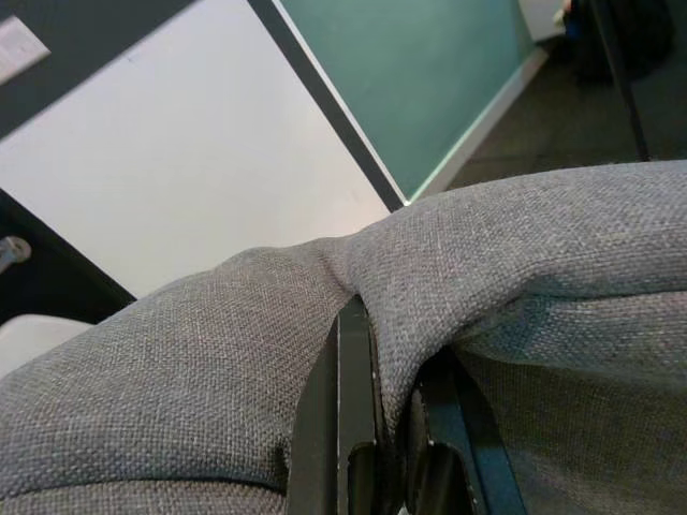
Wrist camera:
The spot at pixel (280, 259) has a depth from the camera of 13.7 cm.
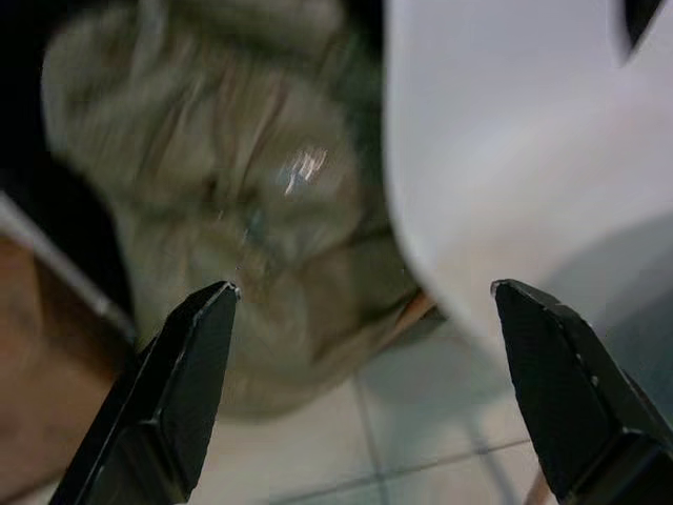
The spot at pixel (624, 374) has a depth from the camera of 7.4 cm.
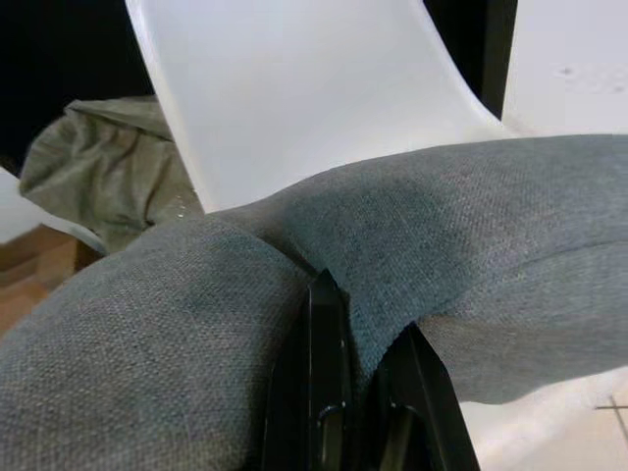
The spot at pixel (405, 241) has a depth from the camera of 8.2 cm.
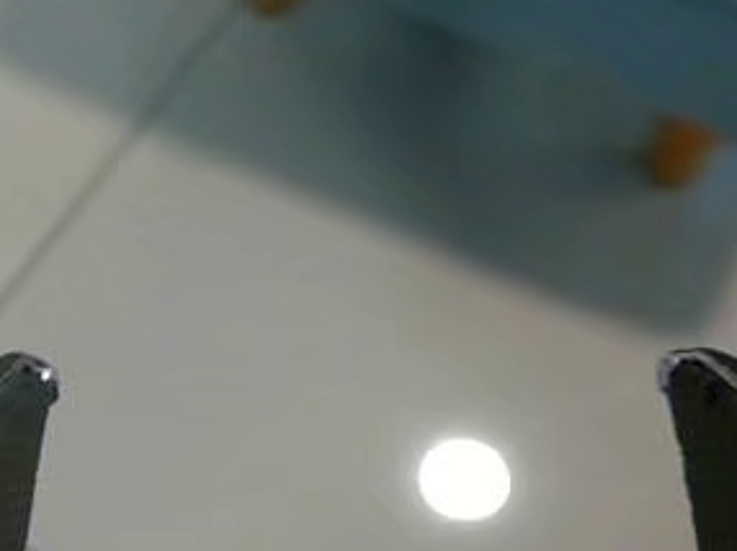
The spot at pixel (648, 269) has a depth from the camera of 87.3 cm.
